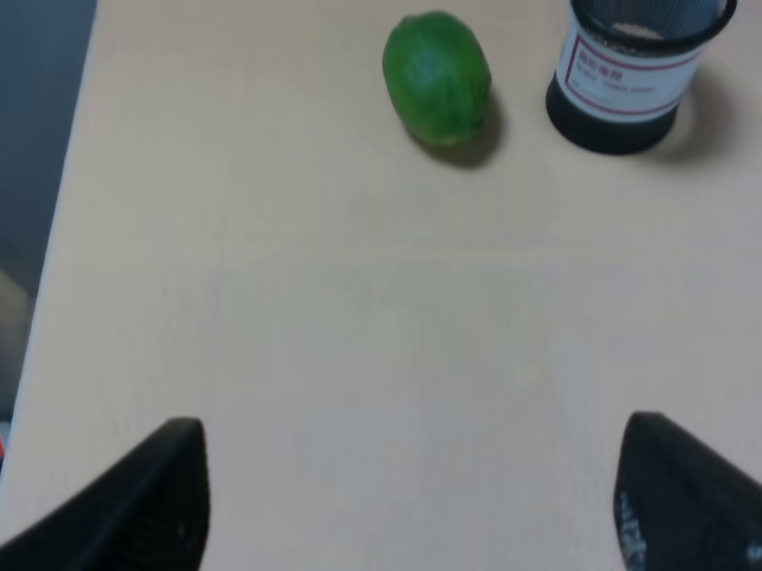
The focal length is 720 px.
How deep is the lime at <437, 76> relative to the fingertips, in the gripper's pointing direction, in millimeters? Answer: 295 mm
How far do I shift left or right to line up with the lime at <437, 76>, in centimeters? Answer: right: 2.5 cm
